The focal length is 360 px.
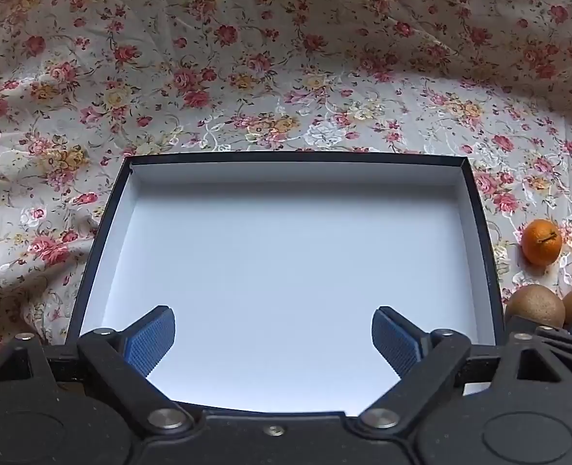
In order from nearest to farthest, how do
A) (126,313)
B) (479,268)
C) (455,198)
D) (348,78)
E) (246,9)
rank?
(479,268) < (126,313) < (455,198) < (246,9) < (348,78)

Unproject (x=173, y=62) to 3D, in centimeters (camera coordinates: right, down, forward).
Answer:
(-13.4, -20.4, 38.8)

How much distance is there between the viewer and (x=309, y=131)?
390mm

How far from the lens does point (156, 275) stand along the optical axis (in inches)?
12.13

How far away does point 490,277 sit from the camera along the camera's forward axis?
247 mm

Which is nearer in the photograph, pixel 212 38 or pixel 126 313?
pixel 126 313

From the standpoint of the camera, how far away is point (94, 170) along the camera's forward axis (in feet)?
1.218

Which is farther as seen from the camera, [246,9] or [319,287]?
[246,9]

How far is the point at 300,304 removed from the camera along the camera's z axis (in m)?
0.285

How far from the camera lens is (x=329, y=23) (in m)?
0.414

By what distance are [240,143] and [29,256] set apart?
255 millimetres

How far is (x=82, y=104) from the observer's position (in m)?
0.353

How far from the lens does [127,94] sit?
37.8 cm

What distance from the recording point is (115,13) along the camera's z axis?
1.084ft

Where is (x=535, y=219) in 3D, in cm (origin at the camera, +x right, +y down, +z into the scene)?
(23.6, -1.1, 28.3)

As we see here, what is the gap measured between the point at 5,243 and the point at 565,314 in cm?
52.5

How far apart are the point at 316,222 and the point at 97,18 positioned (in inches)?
13.36

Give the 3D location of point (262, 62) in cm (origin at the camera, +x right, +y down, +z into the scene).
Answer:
(-2.9, -21.3, 42.2)

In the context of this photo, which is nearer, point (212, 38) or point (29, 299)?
point (29, 299)

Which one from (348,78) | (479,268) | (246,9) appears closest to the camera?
(479,268)

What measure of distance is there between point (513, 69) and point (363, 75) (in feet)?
0.718

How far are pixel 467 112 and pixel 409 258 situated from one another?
0.225 meters

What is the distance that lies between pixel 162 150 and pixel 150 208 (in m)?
0.086
